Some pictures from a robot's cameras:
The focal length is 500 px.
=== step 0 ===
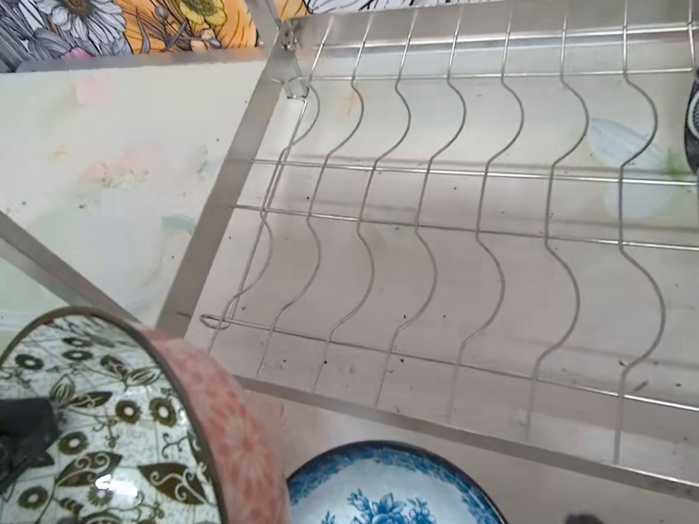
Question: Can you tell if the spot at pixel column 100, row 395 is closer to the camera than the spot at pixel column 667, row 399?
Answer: Yes.

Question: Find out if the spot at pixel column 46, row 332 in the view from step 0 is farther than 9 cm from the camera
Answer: Yes.

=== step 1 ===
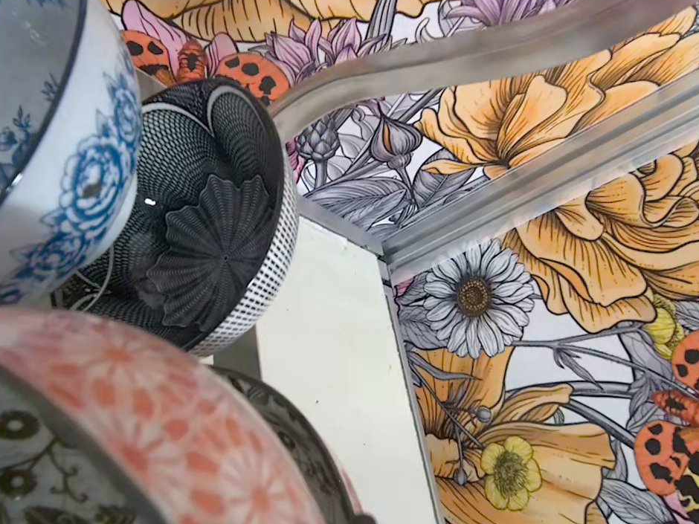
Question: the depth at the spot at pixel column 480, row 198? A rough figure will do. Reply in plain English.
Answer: Around 54 cm.

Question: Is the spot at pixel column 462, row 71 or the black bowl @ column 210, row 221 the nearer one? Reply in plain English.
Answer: The spot at pixel column 462, row 71 sits closer.

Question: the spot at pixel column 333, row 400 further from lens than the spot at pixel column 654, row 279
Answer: No.

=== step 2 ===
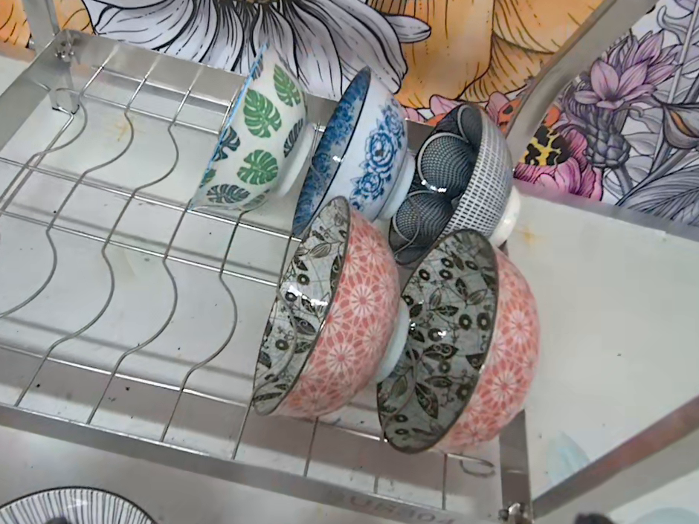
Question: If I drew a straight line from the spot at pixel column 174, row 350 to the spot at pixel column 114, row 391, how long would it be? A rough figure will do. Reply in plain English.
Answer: Looks like 4 cm.

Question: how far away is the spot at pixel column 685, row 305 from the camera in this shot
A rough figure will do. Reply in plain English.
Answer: I'd estimate 46 cm.

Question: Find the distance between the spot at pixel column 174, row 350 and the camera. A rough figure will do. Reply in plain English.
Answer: Around 33 cm.

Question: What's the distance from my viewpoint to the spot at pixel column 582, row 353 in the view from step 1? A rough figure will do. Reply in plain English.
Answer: I'd estimate 48 cm.

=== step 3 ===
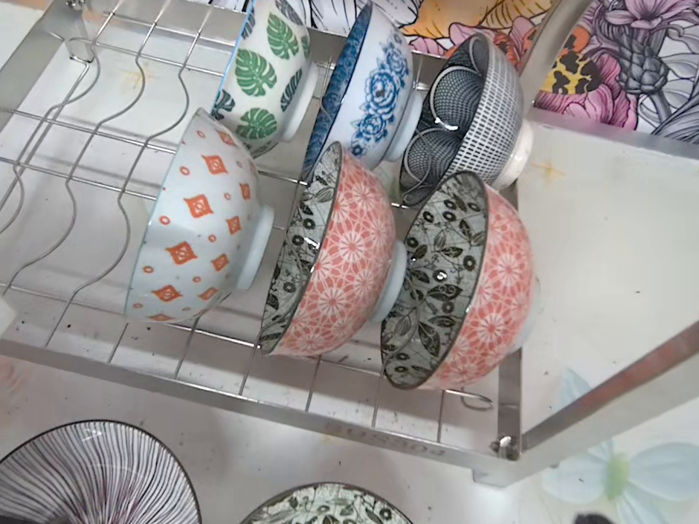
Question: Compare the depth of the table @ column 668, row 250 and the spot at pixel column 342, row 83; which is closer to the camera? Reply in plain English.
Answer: The spot at pixel column 342, row 83 is closer.

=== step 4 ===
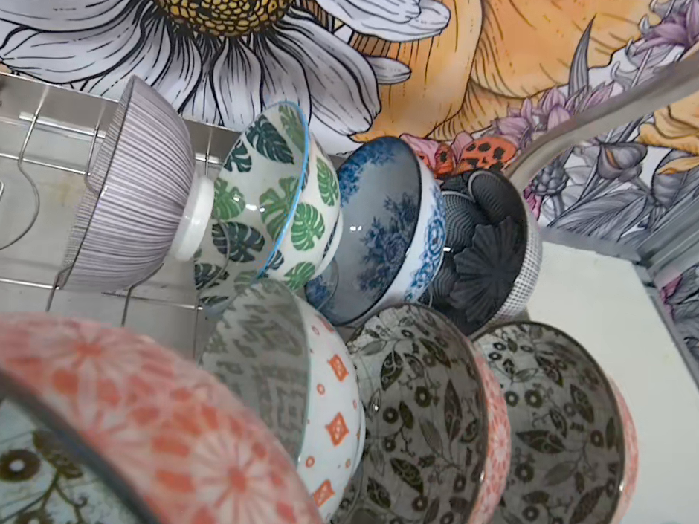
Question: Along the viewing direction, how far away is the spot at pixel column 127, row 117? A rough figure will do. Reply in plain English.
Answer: 22 cm, roughly.

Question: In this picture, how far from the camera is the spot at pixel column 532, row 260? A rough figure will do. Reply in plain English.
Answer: 30 cm, roughly.

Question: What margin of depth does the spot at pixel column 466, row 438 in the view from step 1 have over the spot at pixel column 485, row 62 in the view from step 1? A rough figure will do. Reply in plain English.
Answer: Around 32 cm, I think.

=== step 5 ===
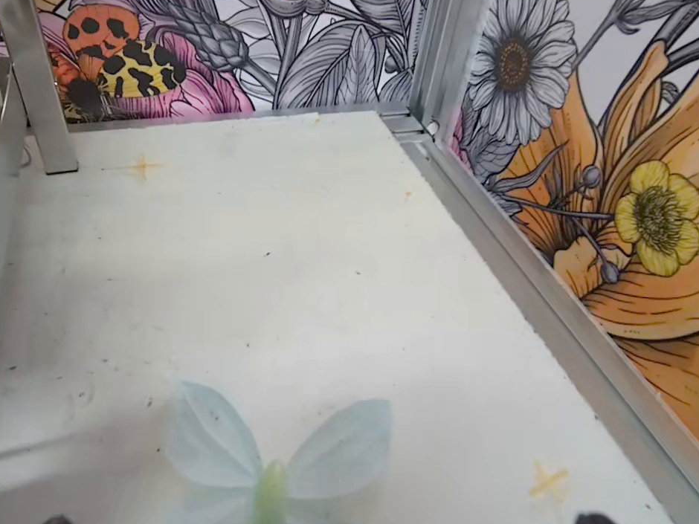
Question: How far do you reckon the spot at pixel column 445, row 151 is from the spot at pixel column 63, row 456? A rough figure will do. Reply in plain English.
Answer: It's about 37 cm.

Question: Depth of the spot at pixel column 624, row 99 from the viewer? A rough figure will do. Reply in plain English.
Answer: The depth is 33 cm.

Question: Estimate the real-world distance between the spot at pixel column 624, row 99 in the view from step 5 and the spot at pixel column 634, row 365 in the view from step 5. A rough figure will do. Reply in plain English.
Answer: Straight line: 16 cm.

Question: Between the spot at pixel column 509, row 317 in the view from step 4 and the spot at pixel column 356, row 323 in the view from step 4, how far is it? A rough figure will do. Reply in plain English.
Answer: Around 10 cm.

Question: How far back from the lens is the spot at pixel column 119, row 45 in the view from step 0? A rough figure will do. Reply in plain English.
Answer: Somewhere near 62 cm.

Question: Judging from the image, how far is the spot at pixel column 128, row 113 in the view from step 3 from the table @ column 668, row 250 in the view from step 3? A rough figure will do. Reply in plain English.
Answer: About 47 cm apart.

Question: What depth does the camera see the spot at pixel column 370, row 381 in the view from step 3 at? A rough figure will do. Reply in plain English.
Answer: The depth is 34 cm.

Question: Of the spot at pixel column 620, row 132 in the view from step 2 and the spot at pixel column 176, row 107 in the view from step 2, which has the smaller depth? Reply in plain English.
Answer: The spot at pixel column 176, row 107 in the view from step 2.

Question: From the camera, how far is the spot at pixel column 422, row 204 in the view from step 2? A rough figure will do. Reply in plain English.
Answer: The depth is 40 cm.

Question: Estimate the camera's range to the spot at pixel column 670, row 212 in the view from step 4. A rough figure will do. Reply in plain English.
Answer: The depth is 61 cm.

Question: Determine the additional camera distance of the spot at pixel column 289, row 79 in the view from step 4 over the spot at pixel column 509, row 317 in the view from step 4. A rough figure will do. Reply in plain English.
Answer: Looks like 10 cm.

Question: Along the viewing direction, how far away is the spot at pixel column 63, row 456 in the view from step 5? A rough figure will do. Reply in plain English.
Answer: 20 cm.

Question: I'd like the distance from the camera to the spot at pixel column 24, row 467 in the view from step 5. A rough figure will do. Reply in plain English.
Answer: Roughly 20 cm from the viewpoint.

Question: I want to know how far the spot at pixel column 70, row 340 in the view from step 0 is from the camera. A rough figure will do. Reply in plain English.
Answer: Close to 14 cm.

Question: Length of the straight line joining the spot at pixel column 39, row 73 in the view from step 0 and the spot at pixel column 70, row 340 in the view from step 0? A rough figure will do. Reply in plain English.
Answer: About 63 cm, straight-line.

